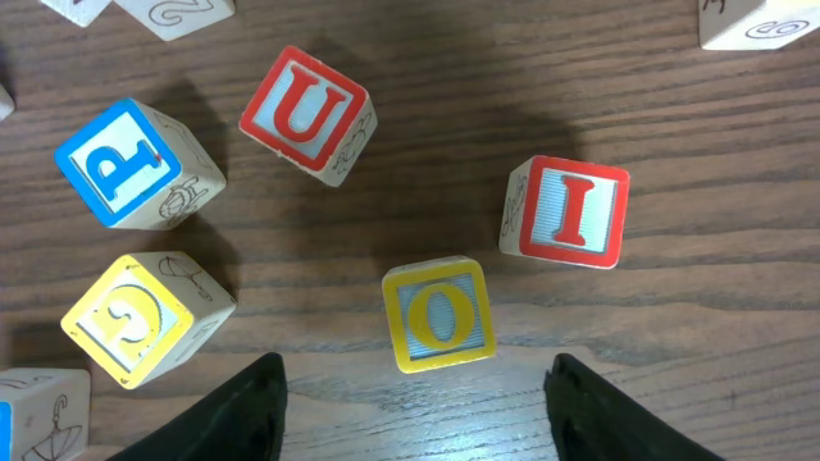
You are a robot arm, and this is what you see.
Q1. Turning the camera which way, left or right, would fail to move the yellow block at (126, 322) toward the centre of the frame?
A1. right

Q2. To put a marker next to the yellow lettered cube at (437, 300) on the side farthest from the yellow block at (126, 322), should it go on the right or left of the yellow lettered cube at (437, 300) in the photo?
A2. right

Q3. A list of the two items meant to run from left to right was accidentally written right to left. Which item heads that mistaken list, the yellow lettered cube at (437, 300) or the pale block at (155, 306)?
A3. the yellow lettered cube

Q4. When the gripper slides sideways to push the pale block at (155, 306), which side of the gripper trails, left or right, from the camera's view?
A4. right

